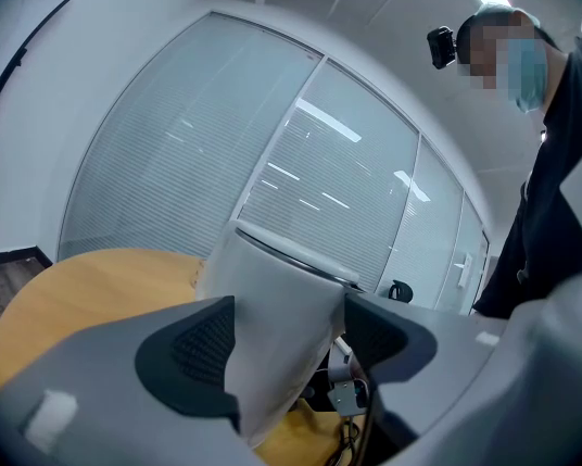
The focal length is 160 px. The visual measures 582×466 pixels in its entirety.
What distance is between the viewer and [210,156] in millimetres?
785

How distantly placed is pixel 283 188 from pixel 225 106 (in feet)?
2.003

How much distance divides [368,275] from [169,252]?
1192 mm

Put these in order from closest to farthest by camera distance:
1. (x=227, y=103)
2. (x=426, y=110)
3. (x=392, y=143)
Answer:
(x=227, y=103)
(x=392, y=143)
(x=426, y=110)

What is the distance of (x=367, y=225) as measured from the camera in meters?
1.060

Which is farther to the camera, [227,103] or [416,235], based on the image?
[416,235]

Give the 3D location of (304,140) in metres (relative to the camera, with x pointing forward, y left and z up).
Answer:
(0.902, -0.079, 0.561)

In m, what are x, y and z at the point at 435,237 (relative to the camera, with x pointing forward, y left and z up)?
(1.309, -1.446, -0.071)

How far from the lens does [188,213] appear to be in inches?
30.89

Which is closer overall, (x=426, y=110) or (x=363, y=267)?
(x=363, y=267)

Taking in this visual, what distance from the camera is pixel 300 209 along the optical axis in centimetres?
93.4

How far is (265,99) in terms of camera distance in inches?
32.37

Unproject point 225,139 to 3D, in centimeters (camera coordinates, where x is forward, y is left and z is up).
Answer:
(79.5, 37.1, 51.3)

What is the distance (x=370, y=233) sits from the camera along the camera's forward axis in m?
1.071

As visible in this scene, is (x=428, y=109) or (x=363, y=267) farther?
(x=428, y=109)

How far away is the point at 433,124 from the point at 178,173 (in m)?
2.444

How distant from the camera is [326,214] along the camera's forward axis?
97.5cm

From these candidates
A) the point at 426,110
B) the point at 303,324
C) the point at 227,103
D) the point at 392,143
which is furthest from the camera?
the point at 426,110

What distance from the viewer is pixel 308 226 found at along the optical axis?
955 mm

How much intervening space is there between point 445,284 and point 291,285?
231.5cm

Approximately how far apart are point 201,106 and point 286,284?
1.119 m

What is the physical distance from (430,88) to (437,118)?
47.1 cm

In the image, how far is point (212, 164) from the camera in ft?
2.602
